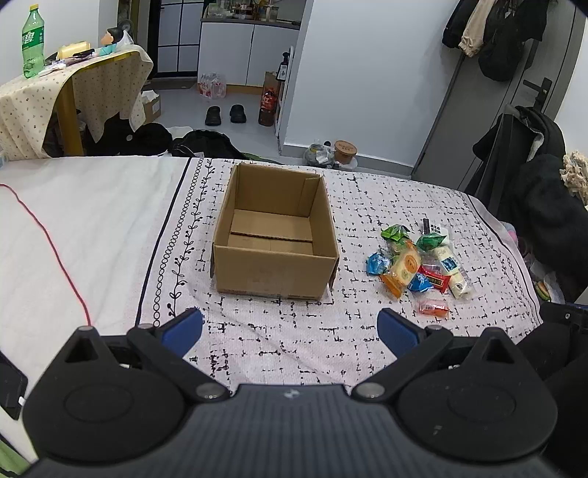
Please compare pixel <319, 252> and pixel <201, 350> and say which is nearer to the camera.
pixel <201, 350>
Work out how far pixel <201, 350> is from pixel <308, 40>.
1442 mm
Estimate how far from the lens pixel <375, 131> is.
1538 mm
